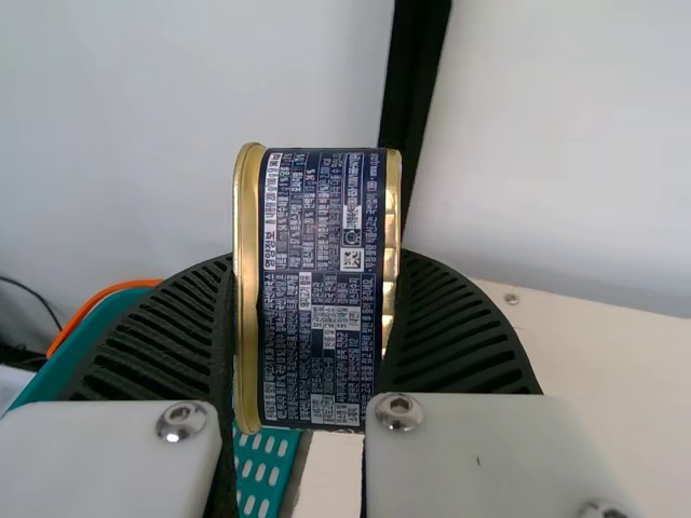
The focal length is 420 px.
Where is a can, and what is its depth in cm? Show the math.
Location: (315, 210)
Opposite edges: (314, 427), (317, 149)
Apparent size = √((317 − 314)² + (427 − 149)²) = 278 px
Real size ≈ 7.8 cm
Depth = focal length × real size ÷ apparent size = 420 × 7.8 ÷ 278 = 11.8 cm
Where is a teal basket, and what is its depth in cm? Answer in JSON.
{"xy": [265, 453], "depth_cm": 34.8}
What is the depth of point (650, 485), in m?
0.34
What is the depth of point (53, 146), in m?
0.52
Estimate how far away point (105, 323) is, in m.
0.46
